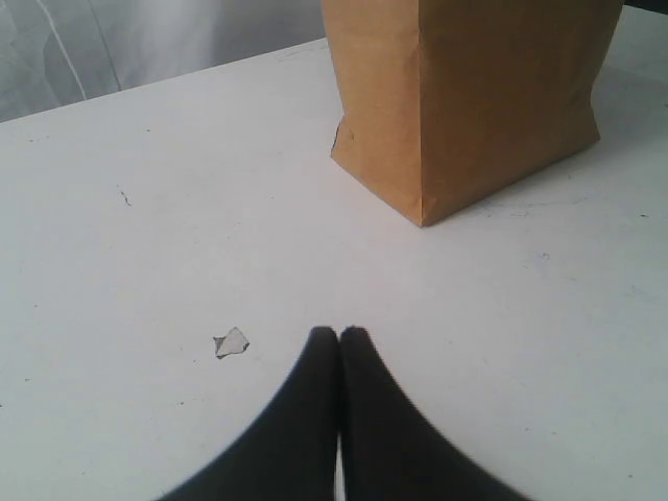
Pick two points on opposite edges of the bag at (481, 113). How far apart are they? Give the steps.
Actual size ≈ 22.1 cm
Endpoints: (343, 113), (593, 113)
Apparent size = 593 − 343 = 250 px
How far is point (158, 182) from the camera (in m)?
0.487
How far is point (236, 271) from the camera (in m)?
0.375
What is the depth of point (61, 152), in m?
0.552
